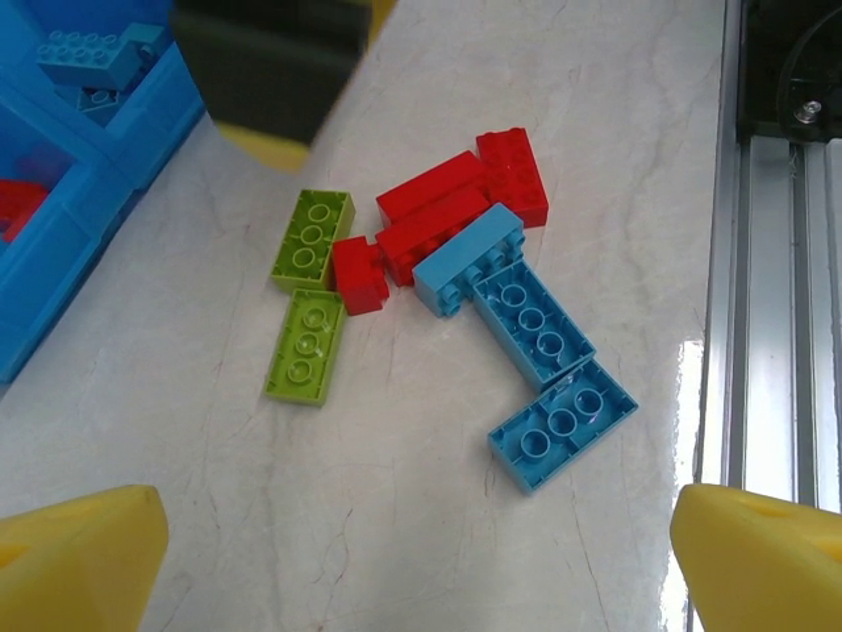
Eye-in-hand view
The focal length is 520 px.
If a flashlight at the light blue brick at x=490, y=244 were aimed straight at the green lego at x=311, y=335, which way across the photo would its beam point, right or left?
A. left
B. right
A
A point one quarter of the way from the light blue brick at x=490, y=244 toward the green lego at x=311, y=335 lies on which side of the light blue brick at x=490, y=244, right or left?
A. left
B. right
A
